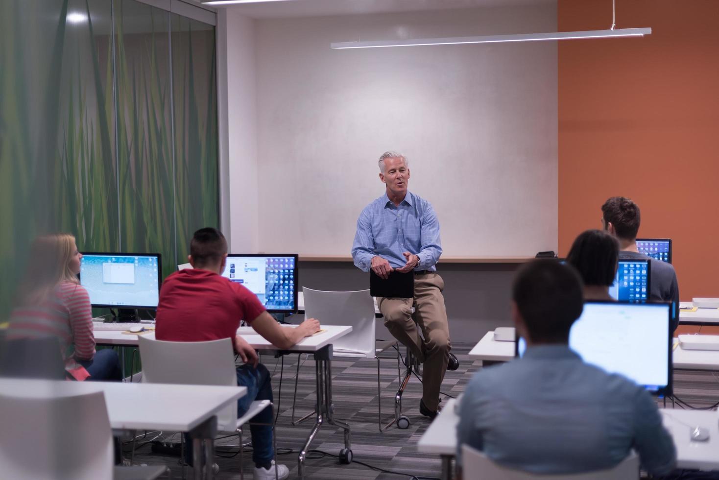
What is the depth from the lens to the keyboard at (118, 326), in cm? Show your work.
Opposite edges: (93, 324), (149, 325)
Real size across the view ≈ 33.2 cm
Apparent size = √((149 - 93)² + (325 - 324)²) = 56 px
Focal length ≈ 700 px
Depth = focal length · real size / apparent size = 700 · 33.2 / 56 = 415.0 cm
